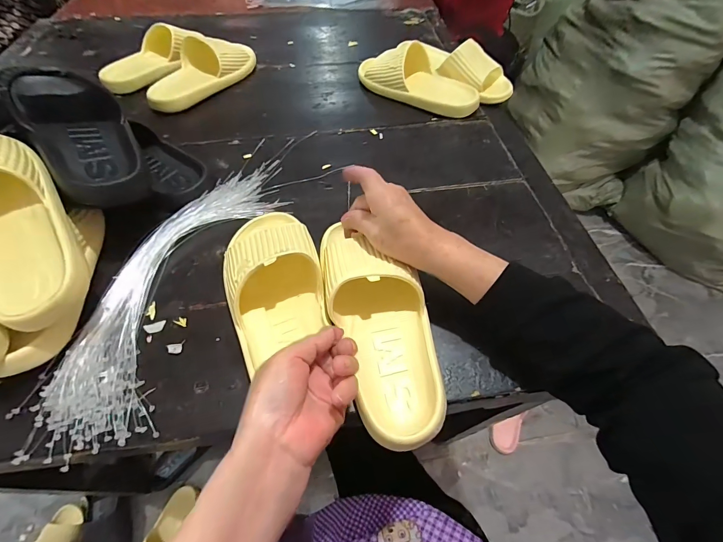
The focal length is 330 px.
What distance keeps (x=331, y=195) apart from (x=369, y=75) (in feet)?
1.044

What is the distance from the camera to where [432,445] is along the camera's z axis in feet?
3.581

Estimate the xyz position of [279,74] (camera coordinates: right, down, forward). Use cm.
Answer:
(-16.9, -40.7, 69.0)

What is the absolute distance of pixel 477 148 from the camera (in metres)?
0.542

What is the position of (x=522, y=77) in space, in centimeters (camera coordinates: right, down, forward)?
(80.2, -96.6, 166.6)

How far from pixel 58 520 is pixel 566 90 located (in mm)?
2347

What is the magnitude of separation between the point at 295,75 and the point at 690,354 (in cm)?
74.4

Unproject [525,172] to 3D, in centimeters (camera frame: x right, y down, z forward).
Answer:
(24.9, -15.0, 50.7)

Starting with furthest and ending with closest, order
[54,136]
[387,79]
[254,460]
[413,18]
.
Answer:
[413,18] → [387,79] → [54,136] → [254,460]

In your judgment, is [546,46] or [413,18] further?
[546,46]

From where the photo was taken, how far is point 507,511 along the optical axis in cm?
102.4

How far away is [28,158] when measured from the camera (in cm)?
34.7

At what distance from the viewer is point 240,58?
0.652m

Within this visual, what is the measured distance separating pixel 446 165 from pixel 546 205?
0.154 m

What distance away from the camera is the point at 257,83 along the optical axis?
2.224 ft

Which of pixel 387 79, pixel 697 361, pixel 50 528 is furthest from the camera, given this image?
pixel 50 528

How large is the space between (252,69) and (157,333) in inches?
22.88

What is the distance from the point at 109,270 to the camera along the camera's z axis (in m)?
0.396

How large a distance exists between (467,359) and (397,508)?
30.4 cm

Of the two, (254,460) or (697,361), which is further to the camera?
(697,361)

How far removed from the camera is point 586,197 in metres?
1.630

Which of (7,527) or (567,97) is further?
(567,97)

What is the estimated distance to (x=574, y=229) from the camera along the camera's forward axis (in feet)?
1.451
